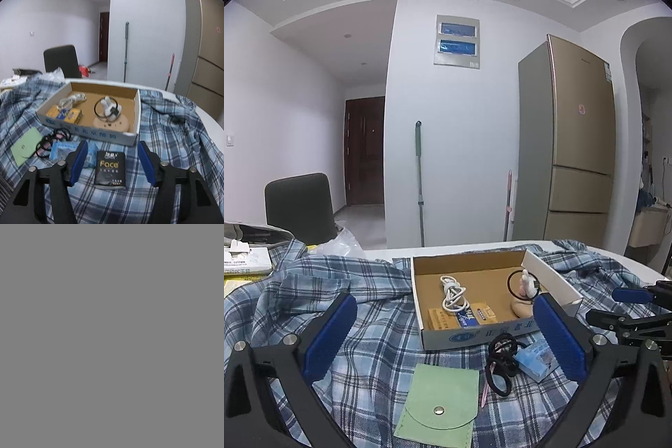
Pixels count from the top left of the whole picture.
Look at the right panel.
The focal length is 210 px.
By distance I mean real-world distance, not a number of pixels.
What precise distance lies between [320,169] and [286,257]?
302.9 centimetres

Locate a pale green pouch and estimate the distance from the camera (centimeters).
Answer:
(442,410), 14.2 centimeters

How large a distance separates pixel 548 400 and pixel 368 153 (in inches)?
164.94

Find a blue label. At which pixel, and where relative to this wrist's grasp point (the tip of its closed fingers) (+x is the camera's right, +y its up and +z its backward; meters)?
(463, 315), offset (0.023, -0.082, -0.134)

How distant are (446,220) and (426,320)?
126.2 centimetres

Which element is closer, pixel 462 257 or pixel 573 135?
pixel 462 257

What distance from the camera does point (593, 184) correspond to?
1.040 metres

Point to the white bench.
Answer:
[632,262]

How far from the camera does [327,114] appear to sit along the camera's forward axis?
2698 mm

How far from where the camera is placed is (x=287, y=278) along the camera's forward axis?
0.228 meters

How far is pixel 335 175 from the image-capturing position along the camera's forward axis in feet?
10.896

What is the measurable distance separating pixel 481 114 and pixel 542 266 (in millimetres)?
1283

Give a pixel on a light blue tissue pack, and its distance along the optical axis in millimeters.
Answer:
(537, 362), 170 millimeters

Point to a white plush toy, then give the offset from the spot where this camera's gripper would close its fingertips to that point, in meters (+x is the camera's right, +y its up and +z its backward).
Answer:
(527, 284), offset (0.122, -0.050, -0.165)

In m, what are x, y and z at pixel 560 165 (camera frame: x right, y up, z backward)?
(0.598, 0.318, -0.994)

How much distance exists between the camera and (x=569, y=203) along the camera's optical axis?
3.492 ft

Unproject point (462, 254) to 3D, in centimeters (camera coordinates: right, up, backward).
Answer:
(2.6, -5.9, -39.7)

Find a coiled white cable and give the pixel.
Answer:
(454, 293)

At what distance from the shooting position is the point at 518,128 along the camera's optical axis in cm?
138.2

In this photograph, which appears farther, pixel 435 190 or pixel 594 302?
pixel 435 190

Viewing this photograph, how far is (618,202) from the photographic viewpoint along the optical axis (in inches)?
48.22

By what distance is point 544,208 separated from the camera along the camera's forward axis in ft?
3.699

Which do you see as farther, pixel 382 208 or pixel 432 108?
pixel 382 208
